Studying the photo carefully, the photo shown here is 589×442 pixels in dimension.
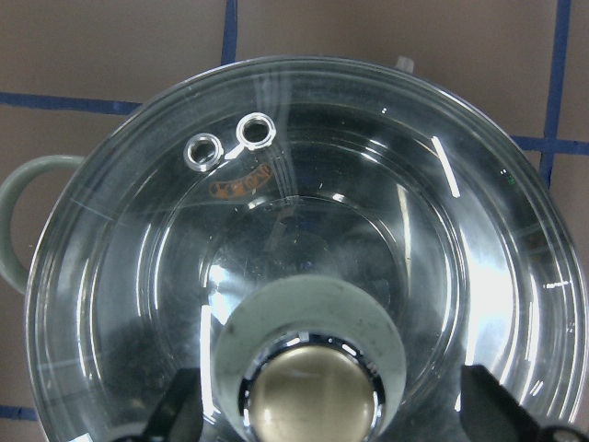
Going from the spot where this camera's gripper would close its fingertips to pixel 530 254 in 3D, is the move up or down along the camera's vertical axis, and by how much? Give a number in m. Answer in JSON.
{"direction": "up", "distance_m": 0.044}

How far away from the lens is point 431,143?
192 millimetres

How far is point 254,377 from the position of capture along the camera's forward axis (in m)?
0.127

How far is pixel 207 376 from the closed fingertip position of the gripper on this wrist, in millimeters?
95

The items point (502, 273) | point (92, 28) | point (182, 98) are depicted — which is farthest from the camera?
point (92, 28)

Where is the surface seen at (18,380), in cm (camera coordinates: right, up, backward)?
(-21.1, -12.1, -32.3)

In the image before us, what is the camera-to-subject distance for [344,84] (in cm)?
18.2

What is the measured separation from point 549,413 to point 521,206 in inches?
3.64

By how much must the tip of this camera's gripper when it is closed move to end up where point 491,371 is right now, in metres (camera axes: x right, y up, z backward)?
(0.083, -0.014, -0.046)

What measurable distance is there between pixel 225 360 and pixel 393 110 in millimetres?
124

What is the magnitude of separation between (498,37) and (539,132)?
0.248ft

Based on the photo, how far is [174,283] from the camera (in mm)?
229

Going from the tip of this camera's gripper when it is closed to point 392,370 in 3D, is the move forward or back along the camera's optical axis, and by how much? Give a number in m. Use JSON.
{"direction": "back", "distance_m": 0.020}

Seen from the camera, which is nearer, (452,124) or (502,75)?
(452,124)

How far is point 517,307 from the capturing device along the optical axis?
197mm

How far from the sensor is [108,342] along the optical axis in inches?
7.89

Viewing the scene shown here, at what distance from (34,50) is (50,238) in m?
0.203

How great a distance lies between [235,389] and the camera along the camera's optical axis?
0.431ft

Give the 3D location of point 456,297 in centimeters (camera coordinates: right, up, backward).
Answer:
(8.5, -4.0, -22.6)

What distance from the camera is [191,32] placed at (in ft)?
1.012

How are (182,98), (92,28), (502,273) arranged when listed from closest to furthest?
(182,98)
(502,273)
(92,28)

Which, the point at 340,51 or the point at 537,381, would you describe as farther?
the point at 340,51

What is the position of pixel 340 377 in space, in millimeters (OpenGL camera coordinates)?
(13, -45, -124)

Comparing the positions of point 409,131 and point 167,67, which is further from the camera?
point 167,67

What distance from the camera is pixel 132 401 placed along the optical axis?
206 millimetres

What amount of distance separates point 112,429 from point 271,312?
116 mm

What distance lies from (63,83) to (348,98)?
0.234 metres
